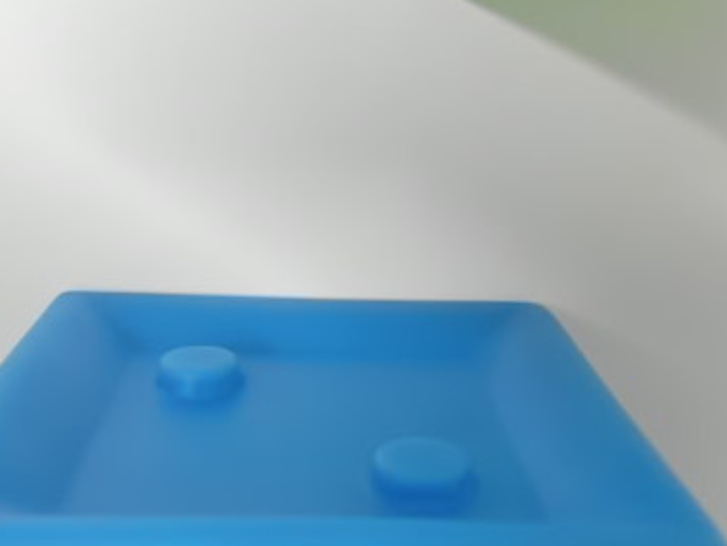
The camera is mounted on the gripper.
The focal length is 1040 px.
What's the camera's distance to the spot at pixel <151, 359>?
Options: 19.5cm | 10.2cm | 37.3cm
10.2cm
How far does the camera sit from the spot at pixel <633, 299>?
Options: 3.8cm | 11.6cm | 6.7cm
11.6cm
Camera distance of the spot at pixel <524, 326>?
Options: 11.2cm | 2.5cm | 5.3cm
11.2cm
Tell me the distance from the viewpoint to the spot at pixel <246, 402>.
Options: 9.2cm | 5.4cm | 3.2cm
9.2cm
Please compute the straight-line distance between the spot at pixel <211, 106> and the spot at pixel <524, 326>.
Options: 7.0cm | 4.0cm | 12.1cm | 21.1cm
4.0cm
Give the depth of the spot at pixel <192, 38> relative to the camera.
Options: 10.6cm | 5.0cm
10.6cm
